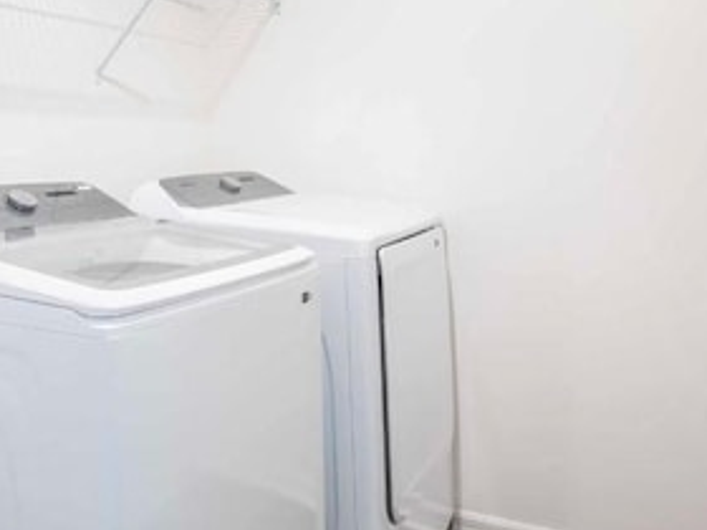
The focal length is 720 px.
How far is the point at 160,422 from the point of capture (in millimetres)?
1065

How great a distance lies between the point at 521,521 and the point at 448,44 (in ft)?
5.08

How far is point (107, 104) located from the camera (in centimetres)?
221

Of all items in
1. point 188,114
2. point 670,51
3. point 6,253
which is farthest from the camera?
point 188,114

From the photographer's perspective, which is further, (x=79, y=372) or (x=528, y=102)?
(x=528, y=102)

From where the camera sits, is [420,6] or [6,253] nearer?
[6,253]

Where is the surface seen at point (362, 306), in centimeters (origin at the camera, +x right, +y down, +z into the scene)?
(1, 10, 184)

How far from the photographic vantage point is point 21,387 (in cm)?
105

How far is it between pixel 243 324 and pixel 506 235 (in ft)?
4.53

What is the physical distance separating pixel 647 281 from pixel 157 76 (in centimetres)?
168

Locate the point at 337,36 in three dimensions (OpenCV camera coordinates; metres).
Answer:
(-0.07, -0.82, 2.59)

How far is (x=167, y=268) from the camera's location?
1.33 m

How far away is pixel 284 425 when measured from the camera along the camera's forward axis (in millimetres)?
1421

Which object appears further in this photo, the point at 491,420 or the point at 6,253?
the point at 491,420

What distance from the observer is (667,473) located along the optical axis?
242 cm

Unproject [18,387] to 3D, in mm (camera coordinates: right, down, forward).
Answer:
(-513, 193, 1050)

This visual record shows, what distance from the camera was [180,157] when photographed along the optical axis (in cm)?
263

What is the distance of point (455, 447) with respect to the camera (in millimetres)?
2596

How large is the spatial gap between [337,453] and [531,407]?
85cm

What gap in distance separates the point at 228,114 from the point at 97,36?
0.72 m

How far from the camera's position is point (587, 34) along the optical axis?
7.63 ft

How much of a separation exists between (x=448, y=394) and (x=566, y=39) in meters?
1.15

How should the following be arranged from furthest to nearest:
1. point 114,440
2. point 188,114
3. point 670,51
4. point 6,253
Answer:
point 188,114 → point 670,51 → point 6,253 → point 114,440
